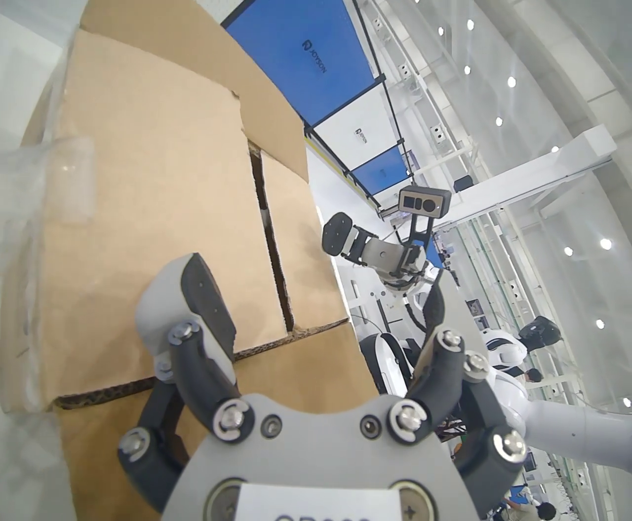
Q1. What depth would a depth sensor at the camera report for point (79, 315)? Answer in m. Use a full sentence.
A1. The depth of point (79, 315) is 0.10 m.

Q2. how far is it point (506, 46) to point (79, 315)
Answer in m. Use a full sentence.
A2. The segment joining point (506, 46) and point (79, 315) has a length of 6.73 m.

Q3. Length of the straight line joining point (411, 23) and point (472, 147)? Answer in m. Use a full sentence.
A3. The distance of point (411, 23) from point (472, 147) is about 3.29 m.

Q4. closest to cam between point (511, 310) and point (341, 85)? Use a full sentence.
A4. Of the two, point (511, 310) and point (341, 85), the one nearest the camera is point (341, 85).

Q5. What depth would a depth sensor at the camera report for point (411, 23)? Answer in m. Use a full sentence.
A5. Seen from the camera, point (411, 23) lies at a depth of 5.20 m.

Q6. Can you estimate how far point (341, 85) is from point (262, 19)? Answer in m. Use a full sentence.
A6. A string stretched from point (262, 19) to point (341, 85) would measure 1.06 m.

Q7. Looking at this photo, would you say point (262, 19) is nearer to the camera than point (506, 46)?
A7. yes

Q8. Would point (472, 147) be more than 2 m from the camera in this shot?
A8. yes

